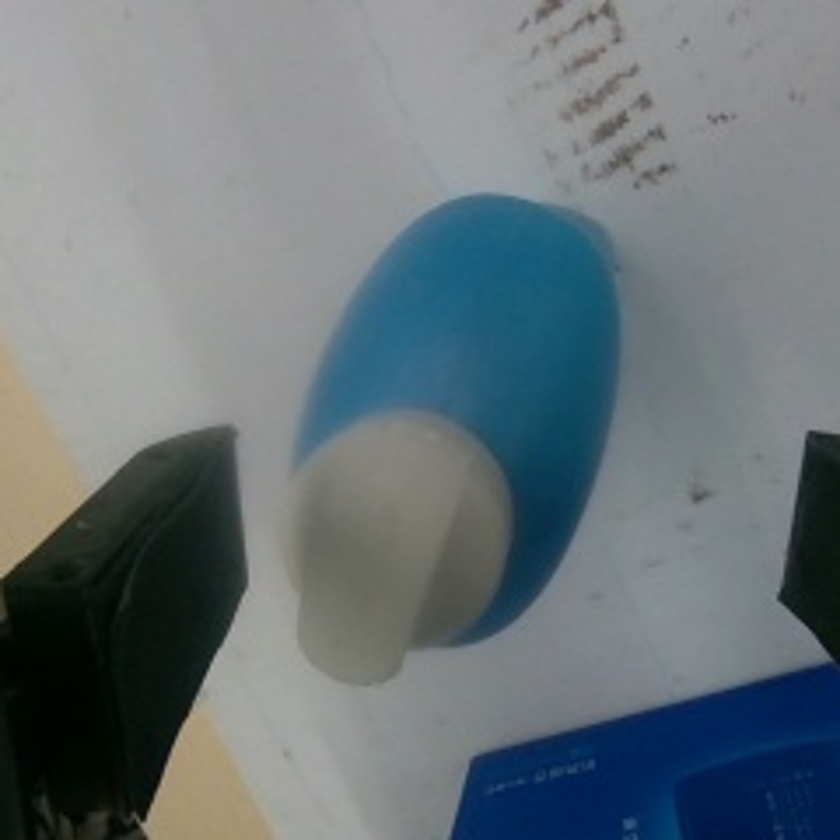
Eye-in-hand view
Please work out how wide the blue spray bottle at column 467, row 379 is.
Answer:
5.0 centimetres
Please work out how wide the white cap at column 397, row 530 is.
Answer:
3.1 centimetres
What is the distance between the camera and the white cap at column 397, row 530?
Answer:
10.2 centimetres
